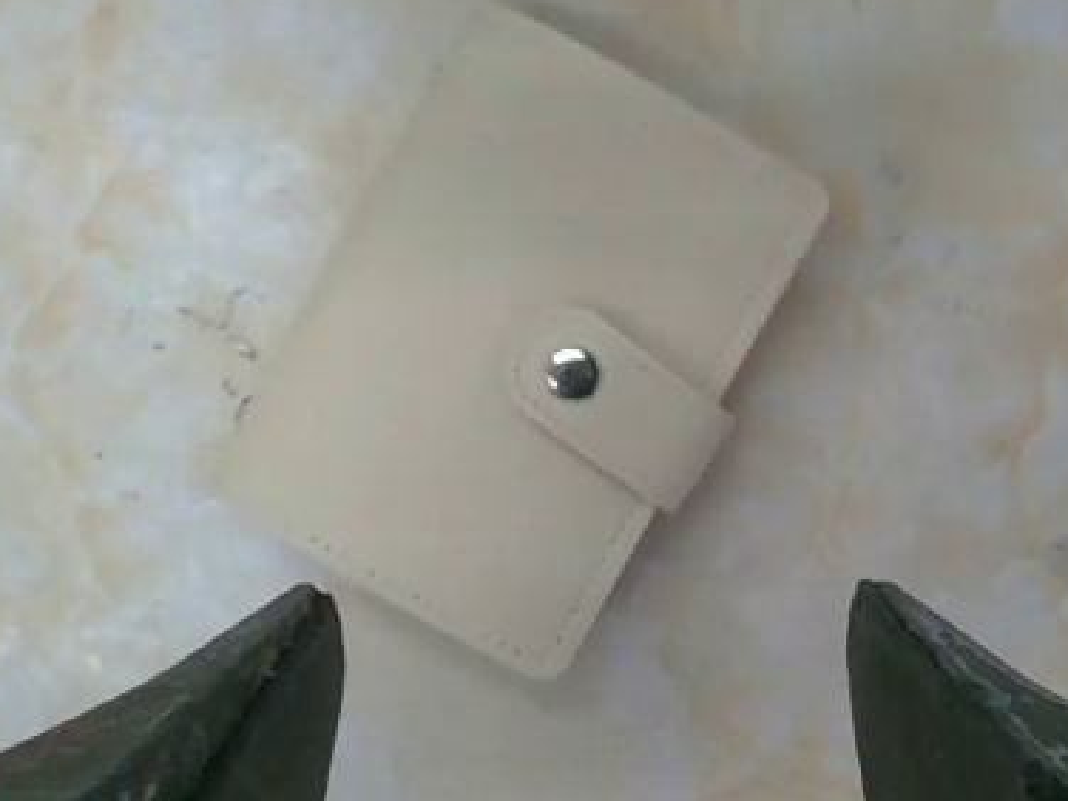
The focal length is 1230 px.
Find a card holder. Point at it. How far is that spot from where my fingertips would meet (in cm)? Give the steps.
Where the fingertips would meet: pixel (593, 619), depth ≈ 14.9 cm
Card holder: pixel (487, 418), depth ≈ 22.3 cm
Ahead = object depth - fingertip depth = 22.3 - 14.9 = 7.4 cm
Right of the fingertips ≈ -2.1 cm
Down from the fingertips ≈ -2.6 cm
Straight-line distance = sqrt(ahead^2 + right^2 + down^2) = sqrt(7.4^2 + (-2.1)^2 + (-2.6)^2) = 8.1 cm
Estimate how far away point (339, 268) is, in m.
0.227
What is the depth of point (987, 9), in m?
0.243
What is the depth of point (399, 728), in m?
0.251
